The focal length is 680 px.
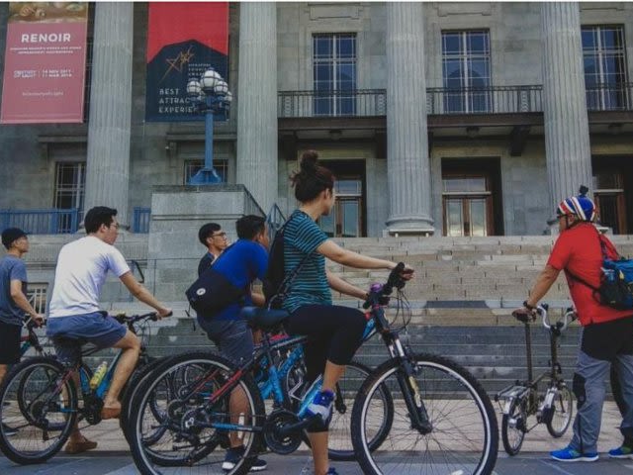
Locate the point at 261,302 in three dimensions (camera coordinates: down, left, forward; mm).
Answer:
(546, 462, 5690)

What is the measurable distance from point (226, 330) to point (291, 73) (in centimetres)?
2054

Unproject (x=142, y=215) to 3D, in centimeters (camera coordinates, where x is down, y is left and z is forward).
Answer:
(-74, 577, 2243)

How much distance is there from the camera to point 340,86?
24.3 meters

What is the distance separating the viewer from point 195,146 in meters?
23.9

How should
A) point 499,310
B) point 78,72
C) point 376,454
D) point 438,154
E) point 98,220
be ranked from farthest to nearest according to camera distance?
point 438,154 > point 78,72 > point 499,310 > point 98,220 > point 376,454

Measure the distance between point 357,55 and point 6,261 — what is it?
1970 centimetres

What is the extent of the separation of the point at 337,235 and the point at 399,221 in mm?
5225

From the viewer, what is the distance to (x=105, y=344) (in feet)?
16.9

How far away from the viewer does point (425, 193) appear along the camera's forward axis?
746 inches

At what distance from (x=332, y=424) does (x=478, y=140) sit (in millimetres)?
20112

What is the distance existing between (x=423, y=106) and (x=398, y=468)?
652 inches

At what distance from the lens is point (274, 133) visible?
786 inches

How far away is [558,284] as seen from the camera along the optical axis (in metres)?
14.5

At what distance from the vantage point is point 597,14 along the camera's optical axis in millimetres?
24055

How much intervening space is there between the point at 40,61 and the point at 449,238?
12756 millimetres

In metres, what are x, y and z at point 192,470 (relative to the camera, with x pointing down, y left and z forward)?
(1.38, 0.73, 3.98)

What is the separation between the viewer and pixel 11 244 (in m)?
6.52

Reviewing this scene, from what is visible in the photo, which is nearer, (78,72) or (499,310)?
(499,310)

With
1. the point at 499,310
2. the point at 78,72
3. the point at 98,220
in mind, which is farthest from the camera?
the point at 78,72

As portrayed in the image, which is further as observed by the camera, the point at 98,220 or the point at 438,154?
the point at 438,154

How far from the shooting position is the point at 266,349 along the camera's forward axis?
3.96 metres

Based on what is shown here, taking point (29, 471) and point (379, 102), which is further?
point (379, 102)
